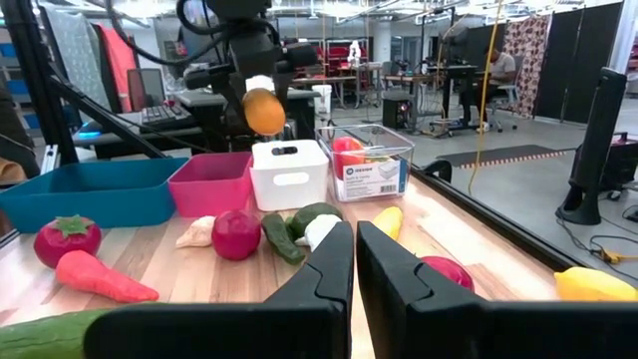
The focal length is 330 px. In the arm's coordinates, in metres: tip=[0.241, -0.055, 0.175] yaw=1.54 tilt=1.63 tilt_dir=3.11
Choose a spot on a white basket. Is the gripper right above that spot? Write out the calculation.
White basket: pixel (290, 175)
Spot straight below the gripper: below the picture
Error right in the picture ≈ -0.069 m
Error up in the picture ≈ 0.432 m
Picture right, in the arm's axes = (cos(yaw), sin(yaw)) = (cos(1.54), sin(1.54)) = (0.031, 1.000)
Picture up, in the arm's axes = (-sin(yaw), cos(yaw)) = (-1.000, 0.031)
Move = error right × picture right + error up × picture up = -0.069 × (0.031, 1.000) + 0.432 × (-1.000, 0.031) = (-0.434, -0.056) m
Target = tip + move = (0.241, -0.055) + (-0.434, -0.056) = (-0.193, -0.111) m
Distance to move = √((-0.434)² + (-0.056)²) = 0.438 m
Lined up (within 0.02 m)? 0.438 ≥ 0.02, so no
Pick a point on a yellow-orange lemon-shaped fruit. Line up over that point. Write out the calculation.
Yellow-orange lemon-shaped fruit: pixel (263, 110)
Spot straight below the gripper: below the picture
Error right in the picture ≈ -0.095 m
Error up in the picture ≈ 0.371 m
Picture right, in the arm's axes = (cos(yaw), sin(yaw)) = (cos(1.54), sin(1.54)) = (0.031, 1.000)
Picture up, in the arm's axes = (-sin(yaw), cos(yaw)) = (-1.000, 0.031)
Move = error right × picture right + error up × picture up = -0.095 × (0.031, 1.000) + 0.371 × (-1.000, 0.031) = (-0.374, -0.083) m
Target = tip + move = (0.241, -0.055) + (-0.374, -0.083) = (-0.133, -0.138) m
Distance to move = √((-0.374)² + (-0.083)²) = 0.383 m
Already lined up (within 0.02 m)? 0.383 ≥ 0.02, so no
